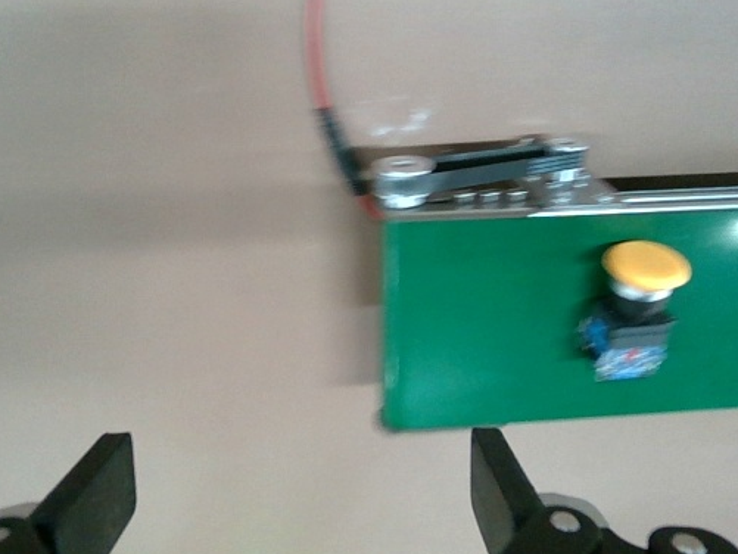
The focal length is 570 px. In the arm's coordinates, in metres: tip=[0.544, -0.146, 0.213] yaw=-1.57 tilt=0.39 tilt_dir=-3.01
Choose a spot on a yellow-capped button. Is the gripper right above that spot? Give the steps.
Yellow-capped button: pixel (650, 265)
Where the gripper would land: (304, 169)
Gap right in the picture ~ 0.187 m
Gap up in the picture ~ -0.033 m
Picture right, in the arm's axes = (cos(yaw), sin(yaw)) = (cos(-1.57), sin(-1.57)) = (0.001, -1.000)
Picture up, in the arm's axes = (-sin(yaw), cos(yaw)) = (1.000, 0.001)
Move = gap right * picture right + gap up * picture up = 0.187 * (0.001, -1.000) + (-0.033) * (1.000, 0.001) = (-0.033, -0.187) m
Goal = tip + move = (0.544, -0.146) + (-0.033, -0.187) = (0.511, -0.333) m
Distance to move = sqrt((-0.033)**2 + (-0.187)**2) = 0.190 m
Lined up (within 0.02 m)? 0.190 >= 0.02, so no
